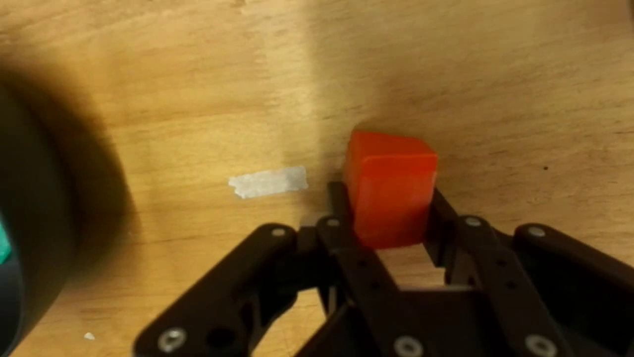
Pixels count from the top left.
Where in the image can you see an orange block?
(394, 198)
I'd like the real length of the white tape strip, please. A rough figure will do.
around 0.04 meters
